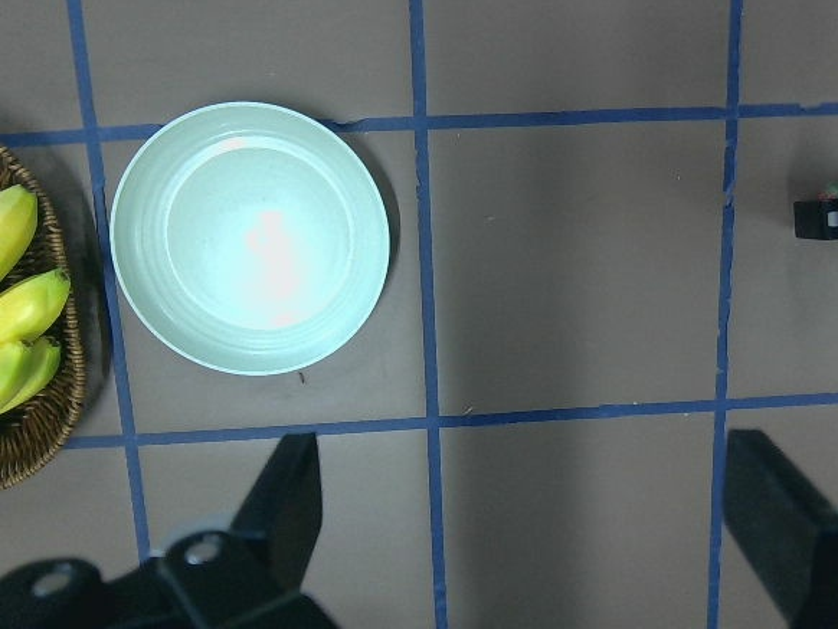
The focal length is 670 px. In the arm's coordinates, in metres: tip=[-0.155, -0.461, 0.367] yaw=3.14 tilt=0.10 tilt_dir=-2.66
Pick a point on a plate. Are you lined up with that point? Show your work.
Plate: pixel (248, 229)
Going straight down, the gripper lands at: (456, 256)
Gap right in the image ≈ -0.154 m
Gap up in the image ≈ 0.026 m
Image right, in the arm's axes = (cos(yaw), sin(yaw)) = (cos(3.14), sin(3.14)) = (-1.000, 0.002)
Image up, in the arm's axes = (-sin(yaw), cos(yaw)) = (-0.002, -1.000)
Move = gap right * image right + gap up * image up = -0.154 * (-1.000, 0.002) + 0.026 * (-0.002, -1.000) = (0.154, -0.026) m
New position = tip + move = (-0.155, -0.461) + (0.154, -0.026) = (-0.001, -0.487) m
Distance to move = sqrt(0.154^2 + (-0.026)^2) = 0.156 m
Lined up (within 0.02 m)? 0.156 >= 0.02, so no
